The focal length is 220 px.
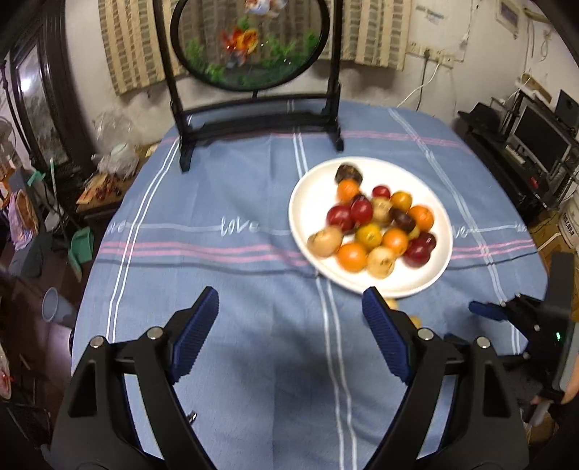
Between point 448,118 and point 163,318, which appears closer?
point 163,318

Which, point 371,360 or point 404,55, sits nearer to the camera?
point 371,360

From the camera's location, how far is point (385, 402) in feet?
0.58

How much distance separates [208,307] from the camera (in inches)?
3.87

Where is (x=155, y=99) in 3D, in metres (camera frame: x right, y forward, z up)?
(-0.733, 0.896, 0.709)

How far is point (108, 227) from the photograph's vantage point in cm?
31.9

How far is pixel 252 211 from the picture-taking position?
34.5 cm

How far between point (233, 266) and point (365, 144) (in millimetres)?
389

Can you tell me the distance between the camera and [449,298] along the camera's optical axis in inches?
9.63

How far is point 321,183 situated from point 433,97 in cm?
117.5

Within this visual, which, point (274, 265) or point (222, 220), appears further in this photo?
point (222, 220)

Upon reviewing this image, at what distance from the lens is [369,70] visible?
0.86 meters

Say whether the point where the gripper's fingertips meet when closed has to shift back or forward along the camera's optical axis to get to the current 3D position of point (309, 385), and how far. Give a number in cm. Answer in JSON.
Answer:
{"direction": "forward", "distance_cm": 6.6}

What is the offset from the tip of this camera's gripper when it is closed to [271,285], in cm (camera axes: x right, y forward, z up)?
(-2.2, 14.2, -3.6)

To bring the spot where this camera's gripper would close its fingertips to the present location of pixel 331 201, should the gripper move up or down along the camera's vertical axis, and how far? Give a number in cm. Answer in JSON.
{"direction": "up", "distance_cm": 7.9}

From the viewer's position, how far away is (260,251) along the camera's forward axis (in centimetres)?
29.8

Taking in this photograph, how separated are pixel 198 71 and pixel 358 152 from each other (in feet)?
1.25

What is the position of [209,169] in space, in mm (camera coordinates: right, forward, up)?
(-162, 420, 123)

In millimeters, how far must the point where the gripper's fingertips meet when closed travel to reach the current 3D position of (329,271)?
134

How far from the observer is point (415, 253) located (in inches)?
10.14

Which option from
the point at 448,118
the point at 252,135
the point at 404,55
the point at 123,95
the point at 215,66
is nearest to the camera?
the point at 215,66

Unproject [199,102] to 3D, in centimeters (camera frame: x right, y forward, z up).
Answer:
(-47.1, 96.2, 66.5)

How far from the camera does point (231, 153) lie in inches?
17.70

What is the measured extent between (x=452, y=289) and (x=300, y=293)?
226 mm

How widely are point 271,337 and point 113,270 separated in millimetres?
273

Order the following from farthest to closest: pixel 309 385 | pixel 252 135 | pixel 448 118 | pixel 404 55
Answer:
pixel 448 118 > pixel 404 55 > pixel 252 135 > pixel 309 385

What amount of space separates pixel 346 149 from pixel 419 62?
37.19 inches
